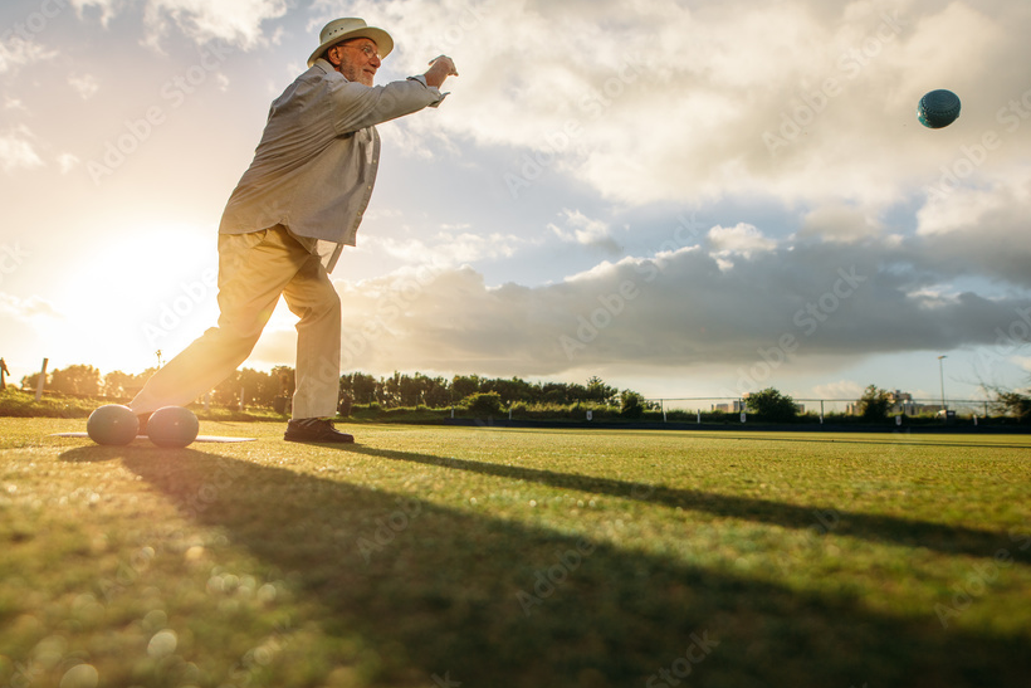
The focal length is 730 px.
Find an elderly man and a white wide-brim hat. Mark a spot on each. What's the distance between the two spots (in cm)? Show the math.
Elderly man: pixel (301, 221), depth ≈ 274.3 cm
White wide-brim hat: pixel (352, 33), depth ≈ 301.1 cm
Gap in the image plane ≈ 82.8 cm
Depth gap = 301.1 - 274.3 = 26.8 cm
Distance = √(gap in the image plane² + depth gap²) = √(82.8² + 26.8²) = 87.0 cm
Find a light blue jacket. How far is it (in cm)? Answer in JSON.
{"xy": [321, 155], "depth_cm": 280.8}
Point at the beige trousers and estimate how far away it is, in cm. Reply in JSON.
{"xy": [249, 316], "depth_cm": 268.7}
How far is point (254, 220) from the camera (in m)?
2.687
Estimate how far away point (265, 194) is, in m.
2.708
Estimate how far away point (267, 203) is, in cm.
271.0
